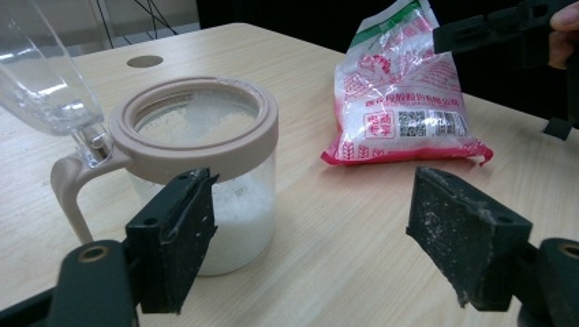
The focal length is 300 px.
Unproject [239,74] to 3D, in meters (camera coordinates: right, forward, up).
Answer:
(-0.068, 0.404, 0.122)

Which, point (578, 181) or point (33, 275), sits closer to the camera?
point (33, 275)

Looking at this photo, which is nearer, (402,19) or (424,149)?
(424,149)

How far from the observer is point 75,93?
0.340 feet

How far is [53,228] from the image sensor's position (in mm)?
196

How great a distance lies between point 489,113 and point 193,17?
1629 millimetres

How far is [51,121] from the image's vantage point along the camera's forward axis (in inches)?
3.87

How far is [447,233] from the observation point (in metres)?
0.082

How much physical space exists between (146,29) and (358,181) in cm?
165.6

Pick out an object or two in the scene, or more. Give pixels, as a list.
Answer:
- clear jar (241, 213)

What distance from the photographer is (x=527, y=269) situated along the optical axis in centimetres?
6.4

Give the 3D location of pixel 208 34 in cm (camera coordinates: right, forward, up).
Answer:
(-14.6, 53.0, 23.2)

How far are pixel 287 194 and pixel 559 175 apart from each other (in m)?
0.248

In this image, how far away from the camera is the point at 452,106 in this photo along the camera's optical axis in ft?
0.835

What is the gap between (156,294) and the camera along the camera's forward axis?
0.068m

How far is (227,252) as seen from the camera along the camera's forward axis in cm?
16.3

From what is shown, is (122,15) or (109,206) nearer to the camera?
(109,206)

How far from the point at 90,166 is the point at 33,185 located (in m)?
0.164
